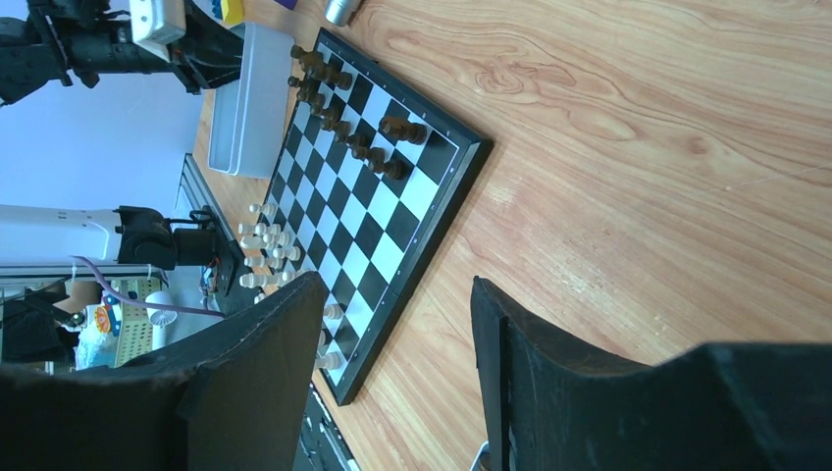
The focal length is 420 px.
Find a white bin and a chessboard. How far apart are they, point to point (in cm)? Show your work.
White bin: pixel (249, 100), depth: about 50.3 cm
Chessboard: pixel (365, 213), depth: about 38.0 cm
Difference in the image plane: about 20.8 cm
Depth difference = 50.3 - 38.0 = 12.3 cm
Total distance = sqrt(difference in the image plane^2 + depth difference^2) = sqrt(20.8^2 + 12.3^2) = 24.2 cm
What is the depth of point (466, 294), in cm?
31.0
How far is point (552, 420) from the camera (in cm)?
6.1
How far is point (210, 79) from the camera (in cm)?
52.7
